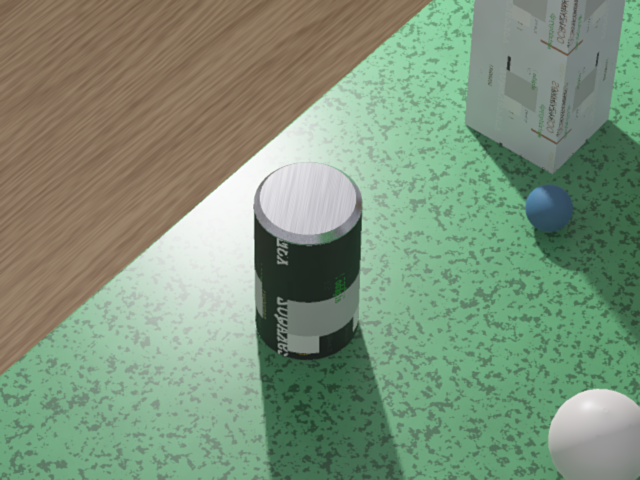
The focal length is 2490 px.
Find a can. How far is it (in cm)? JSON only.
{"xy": [307, 260], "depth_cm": 149.5}
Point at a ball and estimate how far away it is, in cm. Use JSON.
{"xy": [596, 437], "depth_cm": 146.9}
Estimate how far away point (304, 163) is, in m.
1.520
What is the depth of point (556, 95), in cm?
162.4
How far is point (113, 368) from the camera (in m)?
1.570
